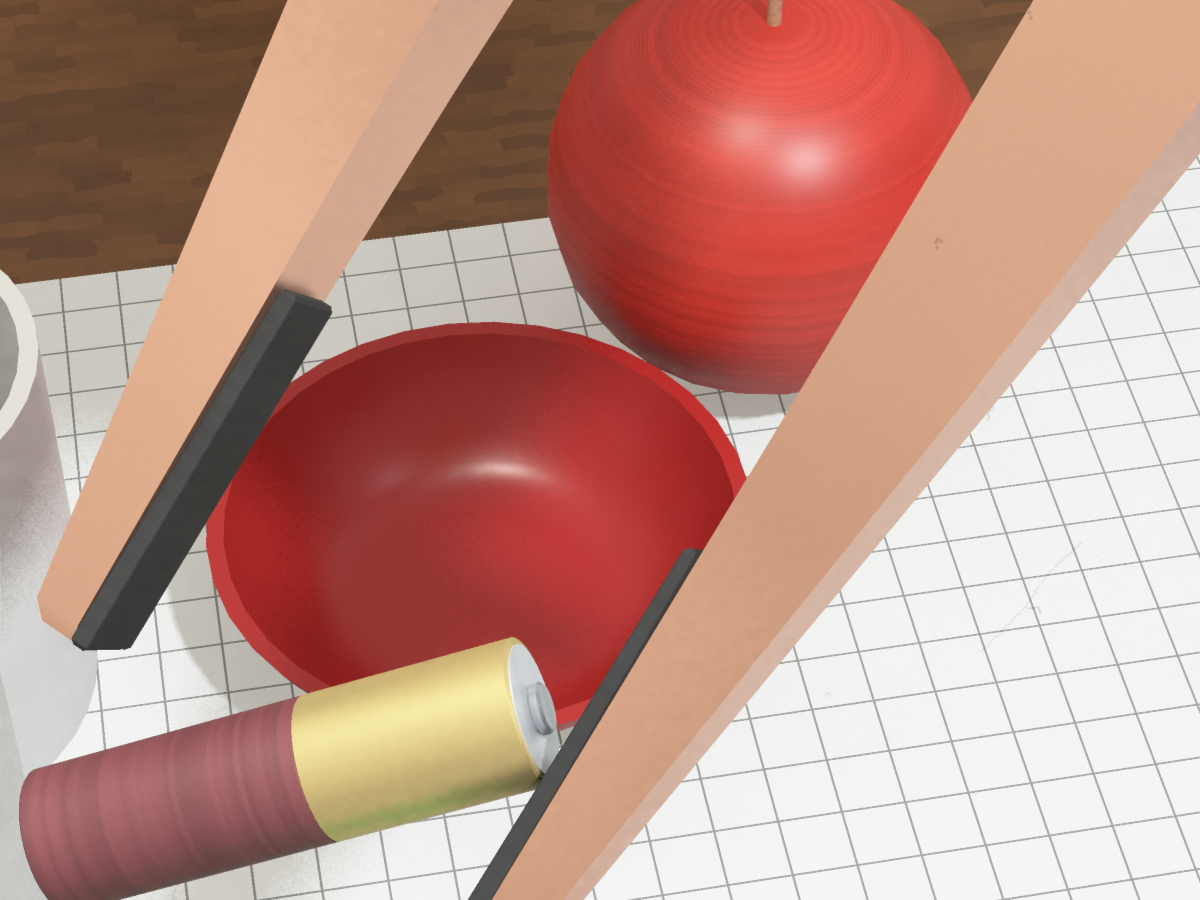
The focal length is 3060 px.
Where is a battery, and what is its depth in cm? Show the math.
Position in the image: (290, 775)
Edges: (24, 849), (553, 705)
Size in the image = sqrt((553 - 24)^2 + (849 - 705)^2) = 548 px
Real size: about 5.2 cm
Depth = focal length * real size / size in the image = 3060 * 5.2 / 548 = 29.0 cm
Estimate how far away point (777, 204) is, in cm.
52.5
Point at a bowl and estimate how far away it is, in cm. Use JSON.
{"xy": [467, 505], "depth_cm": 55.4}
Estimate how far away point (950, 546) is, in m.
0.553
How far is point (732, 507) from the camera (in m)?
0.274
